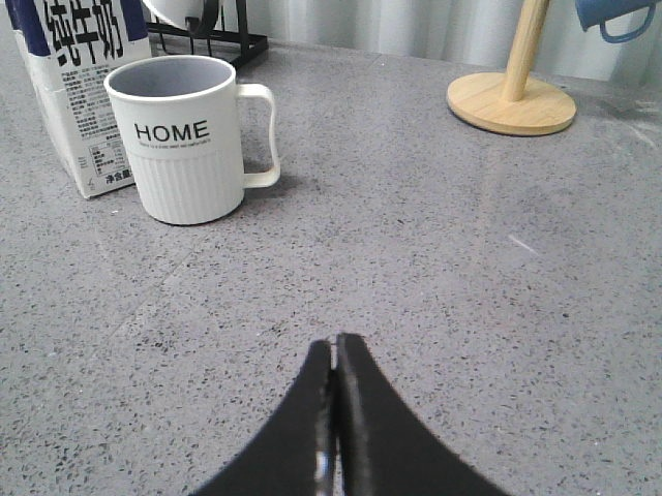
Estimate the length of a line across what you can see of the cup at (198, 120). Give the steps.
Real size: about 11.3 cm
Opposite edges: (177, 55), (228, 213)
Size in pixels = sqrt((228 - 177)^2 + (213 - 55)^2) = 166 px
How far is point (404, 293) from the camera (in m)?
0.306
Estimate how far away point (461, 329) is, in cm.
28.3
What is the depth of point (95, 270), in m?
0.323
